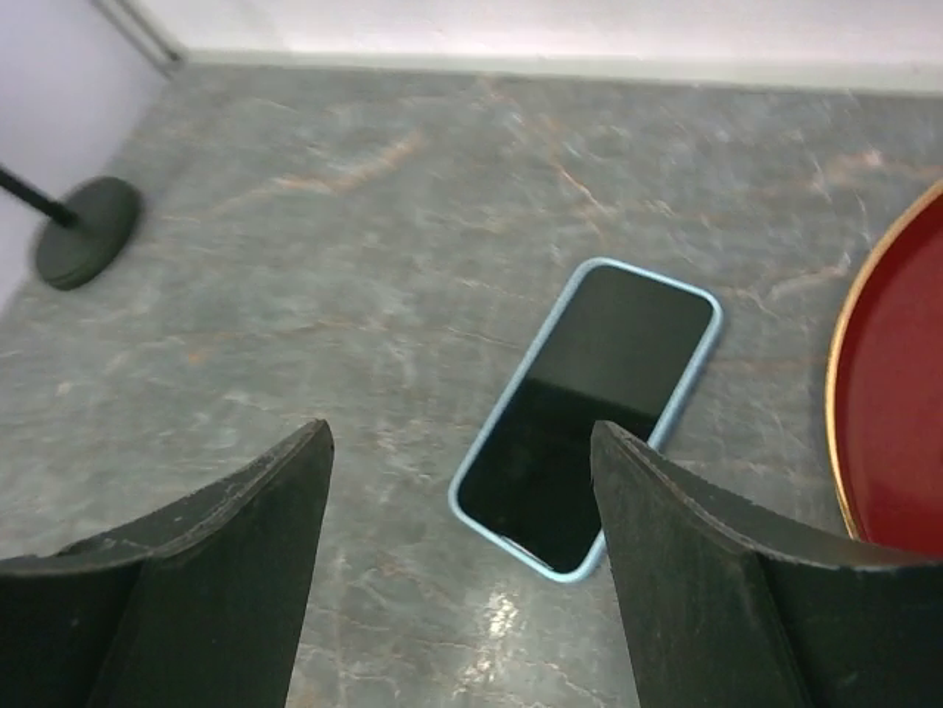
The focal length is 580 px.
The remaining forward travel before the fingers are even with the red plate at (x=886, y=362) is 7.0 cm.
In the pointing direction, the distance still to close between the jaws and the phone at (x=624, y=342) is 10.3 cm.
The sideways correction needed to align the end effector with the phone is 7.7 cm to the right.
